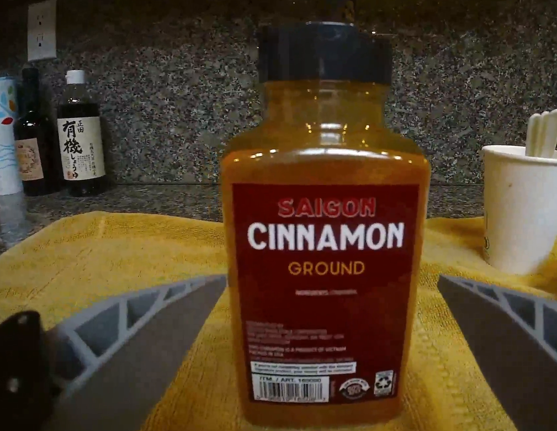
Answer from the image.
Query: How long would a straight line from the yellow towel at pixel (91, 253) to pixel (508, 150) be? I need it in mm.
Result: 425 millimetres
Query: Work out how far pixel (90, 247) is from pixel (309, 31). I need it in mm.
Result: 322 millimetres
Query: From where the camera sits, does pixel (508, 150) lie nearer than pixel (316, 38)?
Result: No
